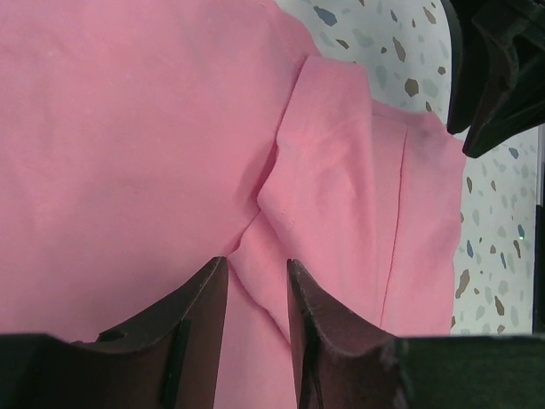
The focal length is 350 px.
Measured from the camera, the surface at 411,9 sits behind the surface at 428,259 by 0.051 m.
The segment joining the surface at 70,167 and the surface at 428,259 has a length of 0.249 m.
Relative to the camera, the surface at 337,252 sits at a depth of 0.198 m.
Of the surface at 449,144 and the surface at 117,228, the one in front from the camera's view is the surface at 117,228.
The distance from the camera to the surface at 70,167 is 0.153 m.
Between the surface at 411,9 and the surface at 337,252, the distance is 0.259 m.
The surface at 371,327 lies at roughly 0.078 m from the camera.
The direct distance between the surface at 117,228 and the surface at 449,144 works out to 0.269 m.
